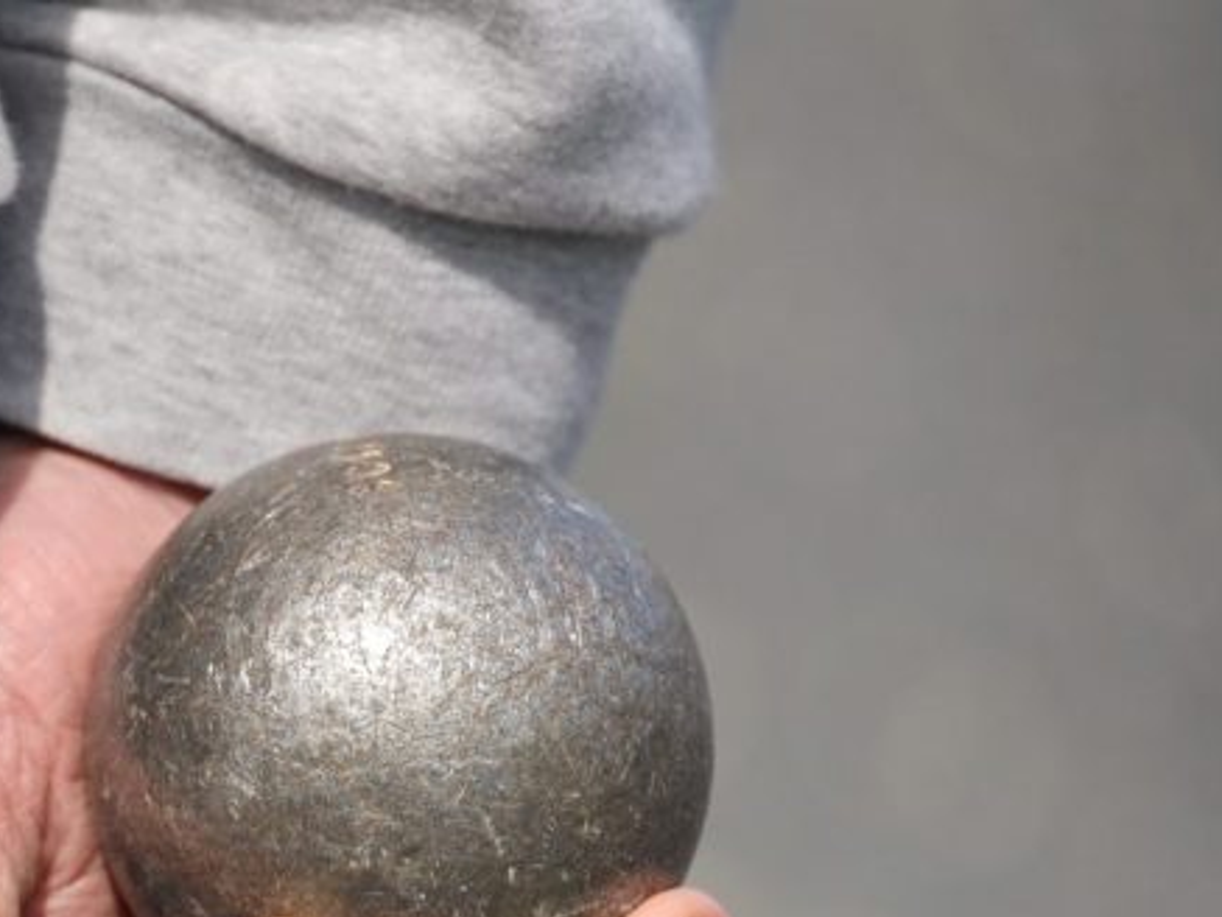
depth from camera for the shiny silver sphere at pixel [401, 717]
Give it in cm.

47.0 cm.

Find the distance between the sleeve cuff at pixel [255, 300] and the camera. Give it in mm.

533 mm.

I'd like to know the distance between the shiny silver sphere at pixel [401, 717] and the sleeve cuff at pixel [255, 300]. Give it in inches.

3.4 in.

